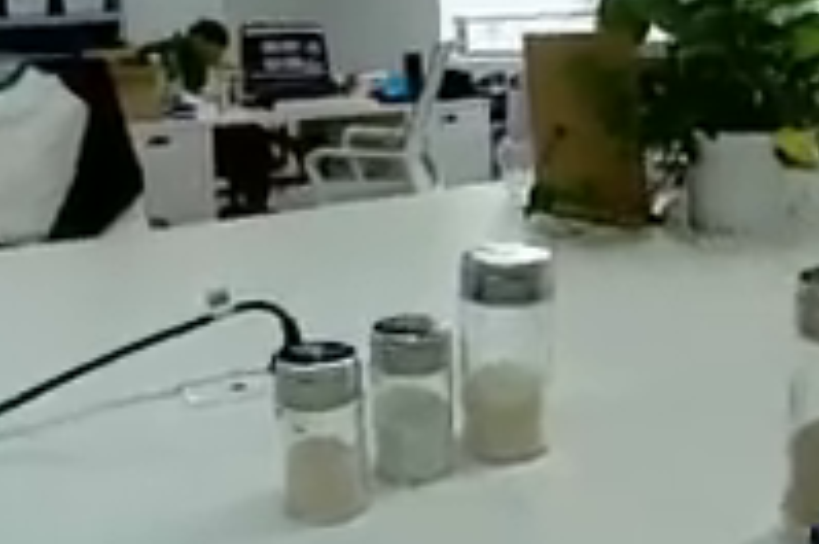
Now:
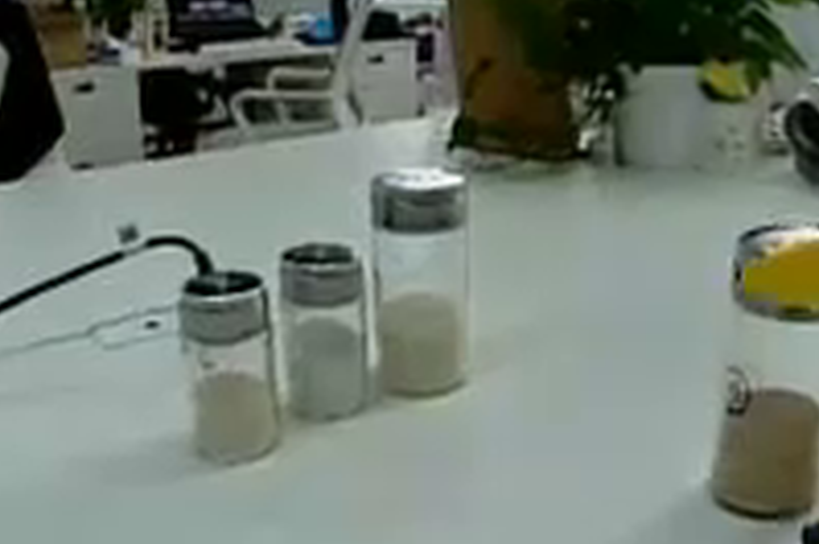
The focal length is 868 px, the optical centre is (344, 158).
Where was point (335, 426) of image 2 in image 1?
[420, 490]
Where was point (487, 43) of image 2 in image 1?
[564, 111]
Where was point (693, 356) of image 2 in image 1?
[764, 411]
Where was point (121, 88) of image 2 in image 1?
[196, 142]
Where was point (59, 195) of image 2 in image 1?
[143, 253]
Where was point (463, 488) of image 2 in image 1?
out of view
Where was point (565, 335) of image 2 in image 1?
[643, 403]
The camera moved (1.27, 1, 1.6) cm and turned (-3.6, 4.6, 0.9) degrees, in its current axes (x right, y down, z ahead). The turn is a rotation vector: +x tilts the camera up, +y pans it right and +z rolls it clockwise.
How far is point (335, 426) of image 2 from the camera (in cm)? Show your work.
Same point in image 1: (420, 490)
Lens distortion: too large to triangulate
Depth ≈ 45.1 cm
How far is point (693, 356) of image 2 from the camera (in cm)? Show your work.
Same point in image 1: (764, 411)
Lens distortion: too large to triangulate
Depth ≈ 50.3 cm
